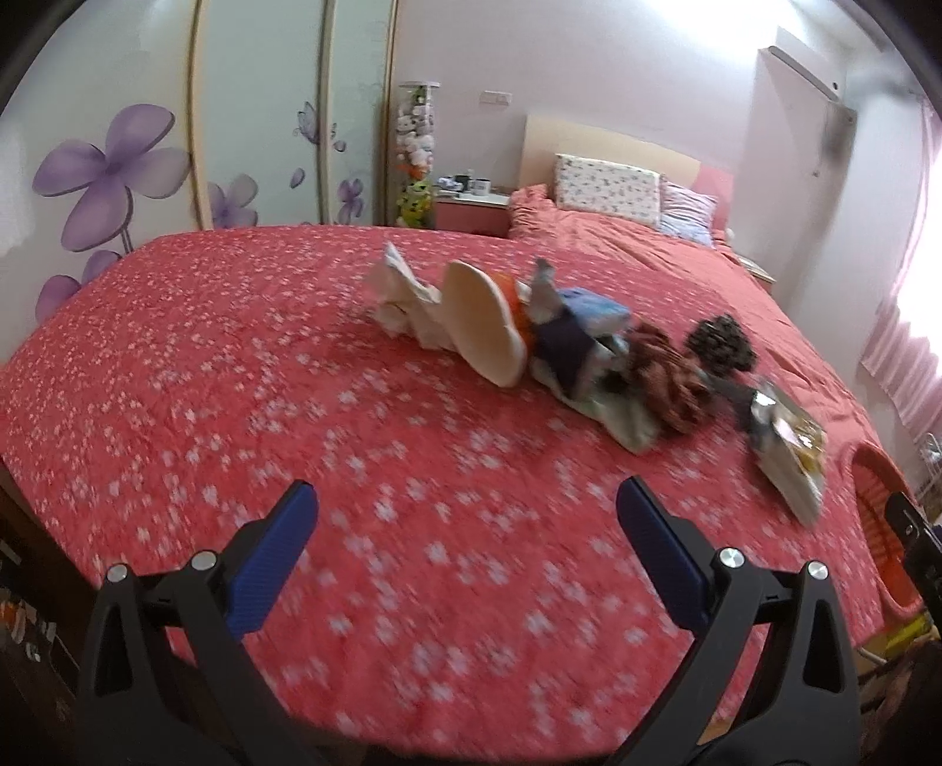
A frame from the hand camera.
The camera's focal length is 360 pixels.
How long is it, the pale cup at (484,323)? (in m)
It's about 0.098 metres long.
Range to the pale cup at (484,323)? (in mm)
Close to 246 millimetres.
